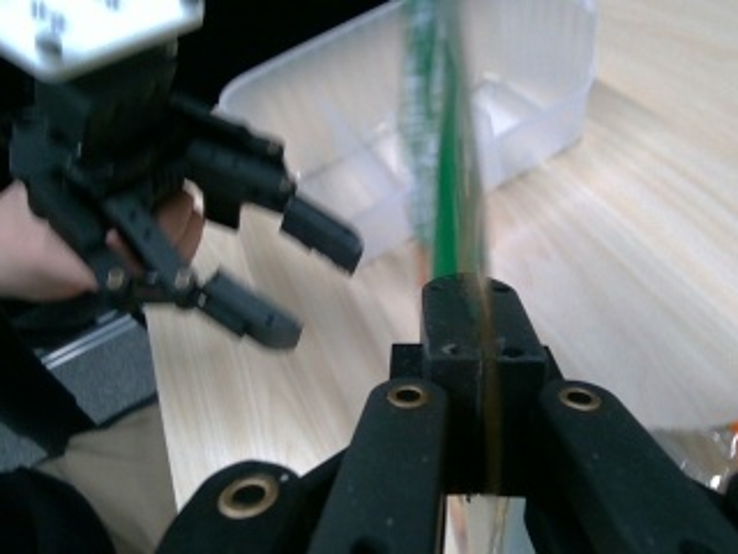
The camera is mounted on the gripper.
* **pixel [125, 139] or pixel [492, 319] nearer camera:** pixel [492, 319]
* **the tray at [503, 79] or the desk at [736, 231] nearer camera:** the desk
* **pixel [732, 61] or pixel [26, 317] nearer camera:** pixel [732, 61]
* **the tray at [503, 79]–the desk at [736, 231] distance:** 23.3 cm
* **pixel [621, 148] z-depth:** 34.8 cm
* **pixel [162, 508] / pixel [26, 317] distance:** 110.2 cm
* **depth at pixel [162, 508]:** 38.7 cm
